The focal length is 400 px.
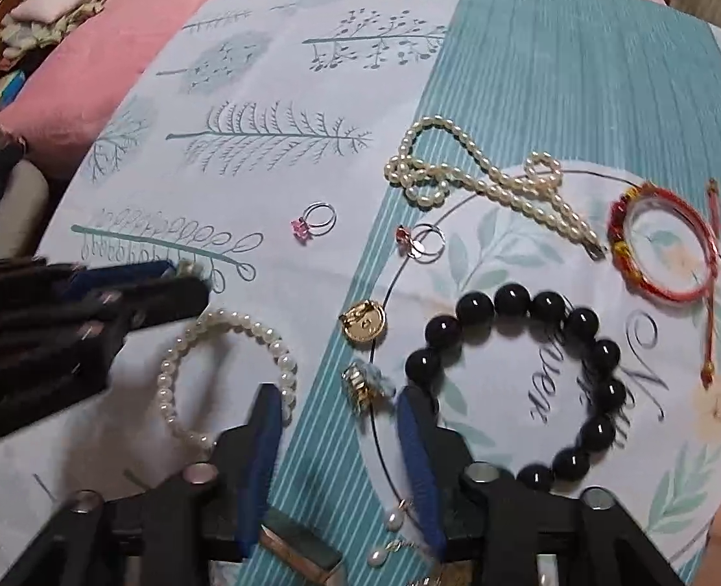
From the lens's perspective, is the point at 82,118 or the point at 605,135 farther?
the point at 82,118

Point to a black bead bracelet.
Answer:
[515, 381]

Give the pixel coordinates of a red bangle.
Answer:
[661,245]

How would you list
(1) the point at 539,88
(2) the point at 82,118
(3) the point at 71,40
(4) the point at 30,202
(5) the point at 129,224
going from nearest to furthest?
(1) the point at 539,88 < (5) the point at 129,224 < (2) the point at 82,118 < (4) the point at 30,202 < (3) the point at 71,40

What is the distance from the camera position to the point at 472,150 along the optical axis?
18.8cm

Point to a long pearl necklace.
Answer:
(489, 187)

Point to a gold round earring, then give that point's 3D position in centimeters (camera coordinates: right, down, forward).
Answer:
[363,321], at (0.1, 1.2, 16.9)

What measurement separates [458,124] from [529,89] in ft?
0.18

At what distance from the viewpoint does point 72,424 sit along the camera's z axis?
19.4 cm

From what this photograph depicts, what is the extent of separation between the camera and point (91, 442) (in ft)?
0.61

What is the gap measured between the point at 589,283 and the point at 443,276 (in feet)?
0.22

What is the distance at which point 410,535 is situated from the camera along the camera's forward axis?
5.42 inches

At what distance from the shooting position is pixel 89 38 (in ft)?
2.63

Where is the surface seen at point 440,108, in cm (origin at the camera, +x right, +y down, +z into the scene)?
(4.7, -10.5, 20.7)

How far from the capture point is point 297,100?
235mm

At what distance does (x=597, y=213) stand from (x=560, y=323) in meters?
0.06

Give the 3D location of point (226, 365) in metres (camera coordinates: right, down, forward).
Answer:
(-0.064, 0.035, 0.182)

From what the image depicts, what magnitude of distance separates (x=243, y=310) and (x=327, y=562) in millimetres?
123

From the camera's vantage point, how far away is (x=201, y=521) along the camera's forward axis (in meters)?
0.06

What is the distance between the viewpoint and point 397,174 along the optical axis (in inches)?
7.49

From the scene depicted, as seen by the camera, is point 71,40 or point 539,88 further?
point 71,40
